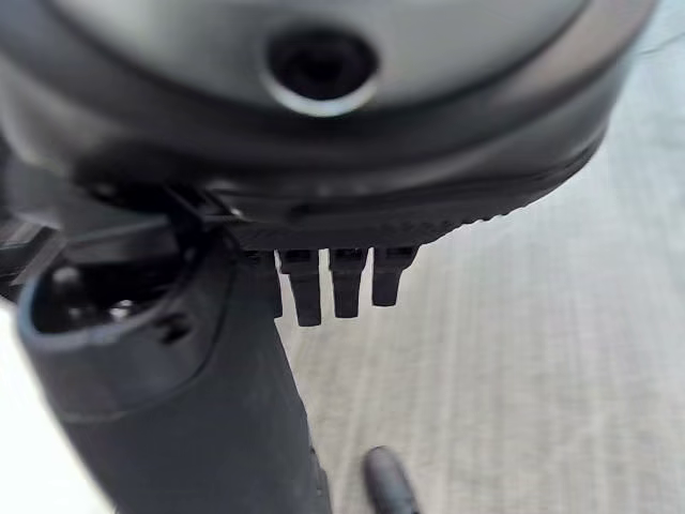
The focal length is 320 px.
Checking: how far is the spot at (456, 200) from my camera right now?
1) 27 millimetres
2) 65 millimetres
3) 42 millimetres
2
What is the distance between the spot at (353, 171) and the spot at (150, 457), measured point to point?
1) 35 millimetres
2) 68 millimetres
2
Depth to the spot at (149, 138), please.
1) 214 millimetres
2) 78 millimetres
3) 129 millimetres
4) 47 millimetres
4
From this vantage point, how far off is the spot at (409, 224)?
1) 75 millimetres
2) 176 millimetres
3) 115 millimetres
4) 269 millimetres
1
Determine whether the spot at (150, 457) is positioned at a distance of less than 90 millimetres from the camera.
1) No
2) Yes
2
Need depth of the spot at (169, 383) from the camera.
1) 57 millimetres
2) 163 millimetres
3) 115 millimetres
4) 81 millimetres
1
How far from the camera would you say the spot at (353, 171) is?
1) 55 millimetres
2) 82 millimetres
1
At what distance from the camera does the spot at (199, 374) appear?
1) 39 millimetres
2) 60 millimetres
2
